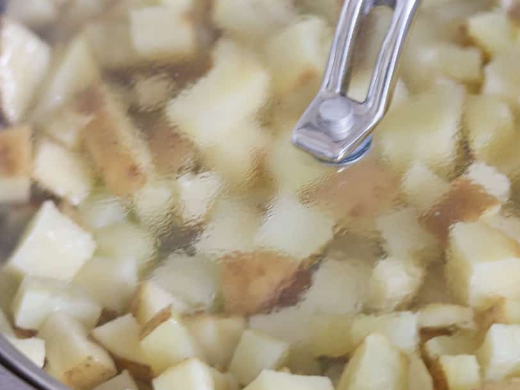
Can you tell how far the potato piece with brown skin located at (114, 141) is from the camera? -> Around 42.1 cm
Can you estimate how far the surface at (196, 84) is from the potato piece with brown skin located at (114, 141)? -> Around 2.8 cm
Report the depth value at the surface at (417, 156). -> Around 41.2 cm
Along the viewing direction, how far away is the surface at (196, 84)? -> Around 43.3 cm
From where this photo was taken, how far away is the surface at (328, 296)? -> Around 39.3 cm
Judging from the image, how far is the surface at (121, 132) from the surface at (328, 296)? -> Around 7.3 cm
